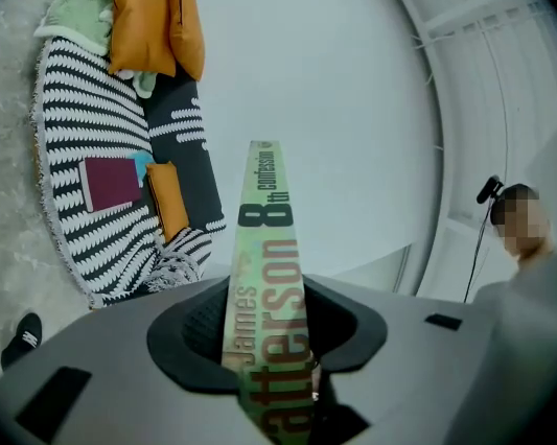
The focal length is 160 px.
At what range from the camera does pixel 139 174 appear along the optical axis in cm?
51.3

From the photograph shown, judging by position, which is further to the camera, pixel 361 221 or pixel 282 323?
pixel 361 221

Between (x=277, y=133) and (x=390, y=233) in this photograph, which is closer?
(x=277, y=133)

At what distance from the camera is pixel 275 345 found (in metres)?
0.078

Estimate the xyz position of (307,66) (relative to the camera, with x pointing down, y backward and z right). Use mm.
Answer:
(-1005, -734, 215)

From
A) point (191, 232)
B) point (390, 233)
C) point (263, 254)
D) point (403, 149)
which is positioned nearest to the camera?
point (263, 254)

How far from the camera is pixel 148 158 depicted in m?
0.566

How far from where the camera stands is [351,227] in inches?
47.63

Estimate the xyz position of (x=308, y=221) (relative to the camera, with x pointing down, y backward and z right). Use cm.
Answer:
(-0.2, -111.4, 21.4)

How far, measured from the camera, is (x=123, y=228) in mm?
420

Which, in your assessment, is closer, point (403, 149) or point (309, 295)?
point (309, 295)

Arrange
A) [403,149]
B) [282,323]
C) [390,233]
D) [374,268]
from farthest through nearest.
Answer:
[374,268] > [390,233] > [403,149] > [282,323]

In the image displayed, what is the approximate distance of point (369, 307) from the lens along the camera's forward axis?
6.9 centimetres

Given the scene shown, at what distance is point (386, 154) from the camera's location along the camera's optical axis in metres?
1.054

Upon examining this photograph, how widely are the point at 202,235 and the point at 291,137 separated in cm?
79.9

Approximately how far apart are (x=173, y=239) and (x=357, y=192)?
1252mm

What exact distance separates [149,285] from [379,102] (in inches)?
68.31

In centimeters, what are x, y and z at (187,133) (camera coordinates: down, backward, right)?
(-47.3, -68.3, -48.7)

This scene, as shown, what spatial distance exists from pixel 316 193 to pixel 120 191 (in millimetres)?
1040

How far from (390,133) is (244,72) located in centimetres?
116.7

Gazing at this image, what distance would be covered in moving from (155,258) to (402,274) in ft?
8.469

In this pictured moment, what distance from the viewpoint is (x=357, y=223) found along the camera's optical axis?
3.971ft

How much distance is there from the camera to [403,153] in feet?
3.545
